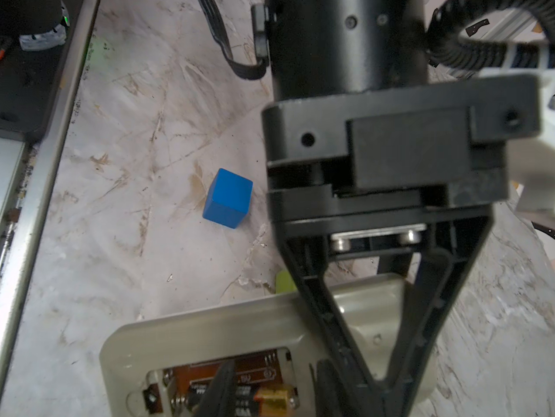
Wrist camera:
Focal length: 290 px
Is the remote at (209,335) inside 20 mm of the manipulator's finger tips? No
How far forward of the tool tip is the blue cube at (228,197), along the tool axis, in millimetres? ~145 mm
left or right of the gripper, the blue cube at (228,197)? Left
